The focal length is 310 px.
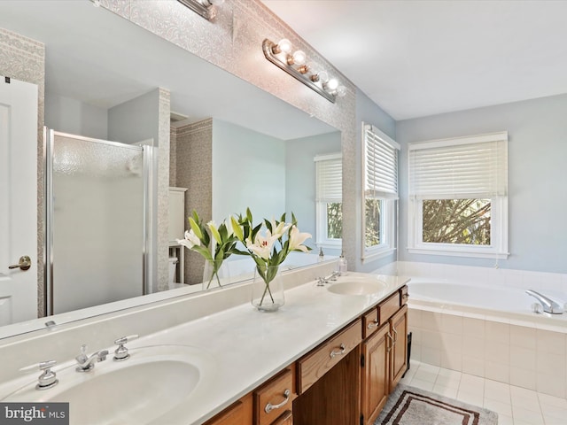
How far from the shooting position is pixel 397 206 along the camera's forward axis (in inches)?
151

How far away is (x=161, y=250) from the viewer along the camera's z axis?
4.14 ft

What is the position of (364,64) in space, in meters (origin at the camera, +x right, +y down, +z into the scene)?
(0.63, -1.15, 2.43)

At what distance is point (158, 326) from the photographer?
117cm

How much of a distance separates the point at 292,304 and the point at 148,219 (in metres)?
0.80

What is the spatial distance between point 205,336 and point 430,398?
5.93 ft

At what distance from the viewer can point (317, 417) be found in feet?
5.52

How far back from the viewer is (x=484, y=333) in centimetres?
240

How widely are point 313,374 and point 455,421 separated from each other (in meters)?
1.37

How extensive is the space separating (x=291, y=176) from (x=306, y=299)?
77cm

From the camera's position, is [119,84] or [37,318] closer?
[37,318]

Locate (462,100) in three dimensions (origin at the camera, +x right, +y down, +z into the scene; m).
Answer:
(1.80, -1.13, 3.16)

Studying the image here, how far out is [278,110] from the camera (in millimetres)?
1939

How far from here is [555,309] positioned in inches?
93.4

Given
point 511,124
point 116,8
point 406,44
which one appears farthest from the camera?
point 511,124

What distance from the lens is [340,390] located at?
5.29 ft

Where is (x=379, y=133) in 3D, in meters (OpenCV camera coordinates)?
(0.99, -0.81, 3.22)

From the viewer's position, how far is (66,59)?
38.4 inches

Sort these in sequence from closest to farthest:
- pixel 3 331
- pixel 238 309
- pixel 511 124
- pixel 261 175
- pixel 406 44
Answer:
pixel 3 331
pixel 238 309
pixel 261 175
pixel 406 44
pixel 511 124

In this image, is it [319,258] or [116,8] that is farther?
[319,258]

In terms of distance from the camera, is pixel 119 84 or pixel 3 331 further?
pixel 119 84

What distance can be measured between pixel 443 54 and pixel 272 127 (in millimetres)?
1430

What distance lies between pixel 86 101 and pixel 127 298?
2.26 ft
